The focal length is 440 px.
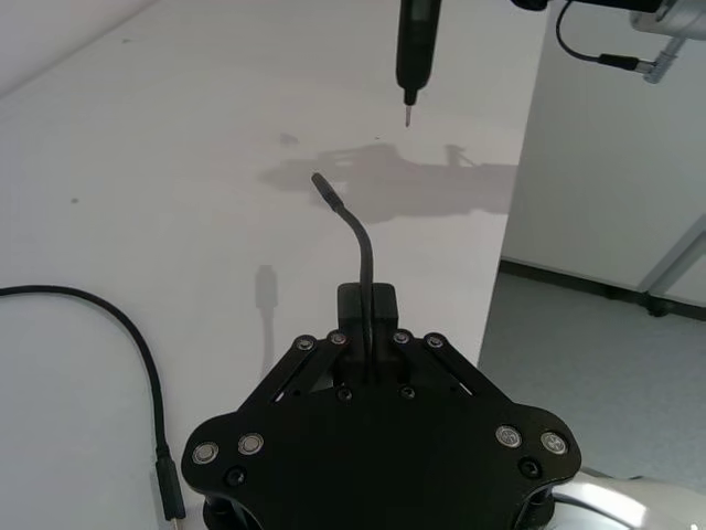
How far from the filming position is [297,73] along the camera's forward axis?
1.981ft

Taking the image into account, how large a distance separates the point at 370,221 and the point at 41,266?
26.1 centimetres

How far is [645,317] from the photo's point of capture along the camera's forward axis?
1374 mm

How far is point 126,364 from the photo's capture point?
0.268 m

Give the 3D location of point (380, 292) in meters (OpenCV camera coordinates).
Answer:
(0.011, 0.010, 0.170)

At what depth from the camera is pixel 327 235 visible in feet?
1.245

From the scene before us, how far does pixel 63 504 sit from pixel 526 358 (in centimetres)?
119.2

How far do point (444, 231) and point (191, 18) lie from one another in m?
0.567

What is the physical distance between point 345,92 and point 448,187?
22.9cm

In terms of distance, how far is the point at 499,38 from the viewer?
2.123ft

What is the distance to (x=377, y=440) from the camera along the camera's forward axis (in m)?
0.105

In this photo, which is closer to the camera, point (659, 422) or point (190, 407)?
point (190, 407)

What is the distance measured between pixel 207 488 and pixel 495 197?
41.3 centimetres

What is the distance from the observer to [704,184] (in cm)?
102.2

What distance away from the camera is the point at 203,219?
1.210 ft

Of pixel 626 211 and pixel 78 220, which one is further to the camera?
pixel 626 211

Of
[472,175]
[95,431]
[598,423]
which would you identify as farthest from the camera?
[598,423]

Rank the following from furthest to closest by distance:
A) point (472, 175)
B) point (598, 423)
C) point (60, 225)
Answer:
point (598, 423) → point (472, 175) → point (60, 225)

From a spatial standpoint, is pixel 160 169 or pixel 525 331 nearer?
pixel 160 169

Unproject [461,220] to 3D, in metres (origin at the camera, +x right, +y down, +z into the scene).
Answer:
(0.105, -0.045, 0.417)

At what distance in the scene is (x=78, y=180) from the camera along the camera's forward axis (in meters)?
0.379

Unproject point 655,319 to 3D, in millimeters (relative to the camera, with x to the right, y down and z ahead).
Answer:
(970, 168, 1371)

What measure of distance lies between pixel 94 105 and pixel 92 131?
5.6cm
